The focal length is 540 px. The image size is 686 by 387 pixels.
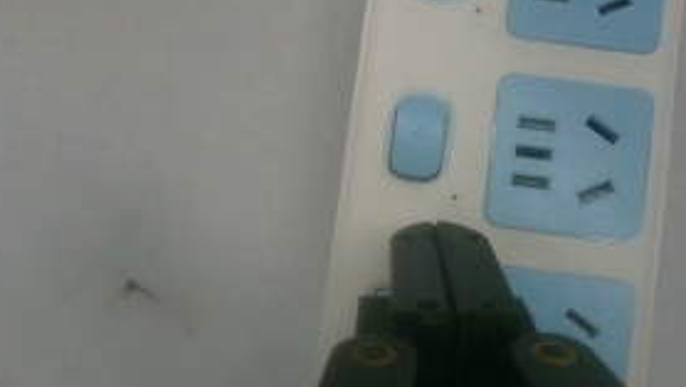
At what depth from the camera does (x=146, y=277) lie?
0.485ft

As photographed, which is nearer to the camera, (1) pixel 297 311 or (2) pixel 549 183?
(2) pixel 549 183

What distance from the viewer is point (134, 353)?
0.146m

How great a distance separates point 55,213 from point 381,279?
95 mm

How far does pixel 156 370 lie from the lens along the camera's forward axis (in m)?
0.145

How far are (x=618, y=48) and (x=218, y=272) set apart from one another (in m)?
0.112

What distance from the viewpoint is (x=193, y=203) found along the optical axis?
0.149m

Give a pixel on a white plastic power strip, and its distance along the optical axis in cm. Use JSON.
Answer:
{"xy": [504, 92], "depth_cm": 11.5}

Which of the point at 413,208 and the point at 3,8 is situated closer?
the point at 413,208

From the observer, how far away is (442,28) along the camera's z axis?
119 millimetres

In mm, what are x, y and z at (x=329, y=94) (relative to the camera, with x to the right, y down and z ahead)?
(-3, -27, 148)

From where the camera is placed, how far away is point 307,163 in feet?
0.482

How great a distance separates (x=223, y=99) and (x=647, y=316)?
0.387 feet

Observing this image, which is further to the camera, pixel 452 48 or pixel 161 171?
pixel 161 171

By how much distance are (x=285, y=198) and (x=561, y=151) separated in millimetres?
72

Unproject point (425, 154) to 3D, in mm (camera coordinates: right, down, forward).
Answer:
(18, -8, 115)

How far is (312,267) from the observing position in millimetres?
144

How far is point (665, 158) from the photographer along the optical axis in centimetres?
11.0
